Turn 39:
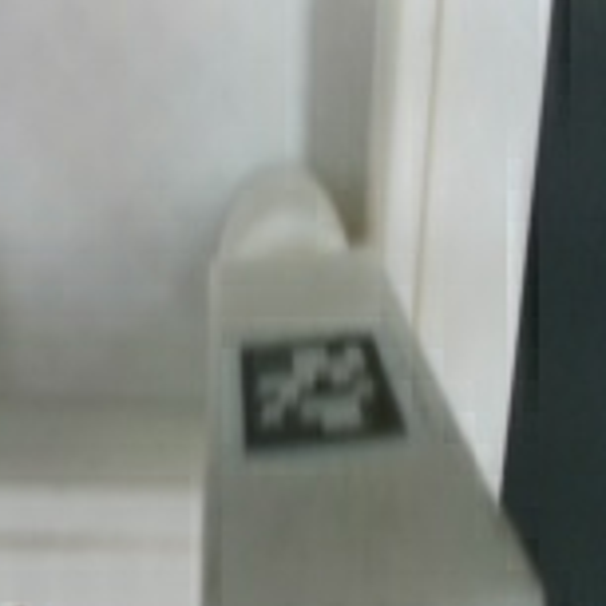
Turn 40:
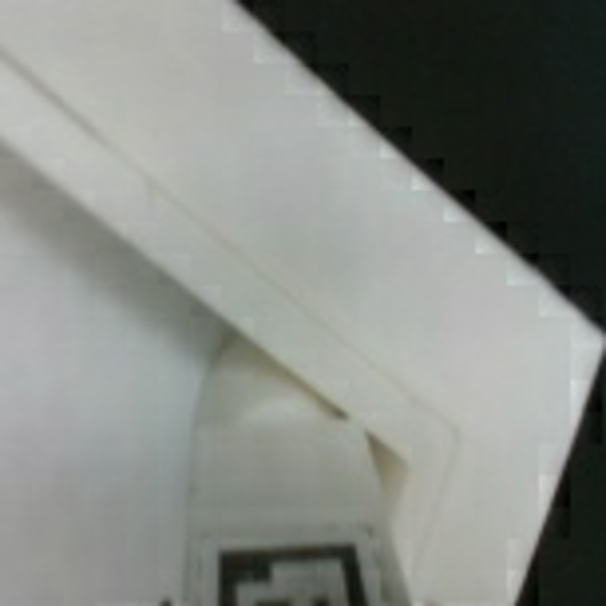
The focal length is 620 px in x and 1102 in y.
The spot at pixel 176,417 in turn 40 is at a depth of 13.9 centimeters.
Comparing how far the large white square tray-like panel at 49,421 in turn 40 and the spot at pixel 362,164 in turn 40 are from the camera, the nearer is the spot at pixel 362,164 in turn 40.
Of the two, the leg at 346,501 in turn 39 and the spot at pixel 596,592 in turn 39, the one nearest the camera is the leg at 346,501 in turn 39.
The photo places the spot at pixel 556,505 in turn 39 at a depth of 17.6 centimeters.
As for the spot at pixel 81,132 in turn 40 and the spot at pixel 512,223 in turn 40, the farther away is the spot at pixel 512,223 in turn 40.
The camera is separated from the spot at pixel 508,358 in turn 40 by 11.7 centimeters.
